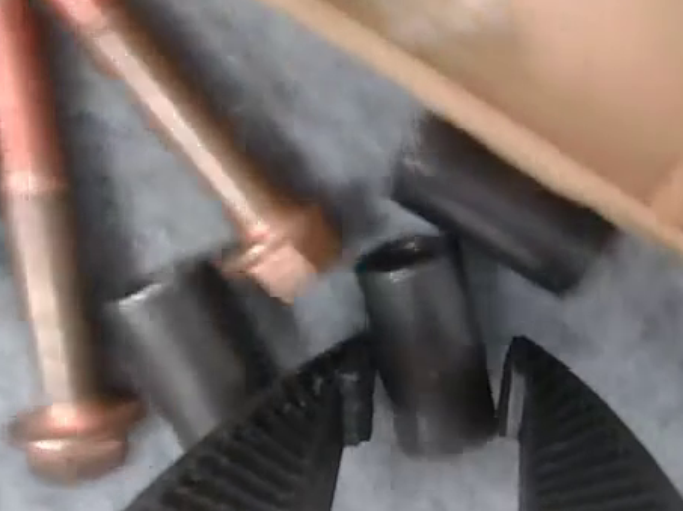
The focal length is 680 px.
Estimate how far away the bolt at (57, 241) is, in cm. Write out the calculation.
Physical size ≈ 6.4 cm
Edge pixels: (42, 61), (79, 479)
Apparent size = √((79 − 42)² + (479 − 61)²) = 420 px
Depth = focal length × physical size ÷ apparent size = 680 × 6.4 ÷ 420 = 10.4 cm
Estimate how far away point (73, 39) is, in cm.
10.7
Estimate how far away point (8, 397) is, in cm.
11.7
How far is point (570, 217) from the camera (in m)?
0.107
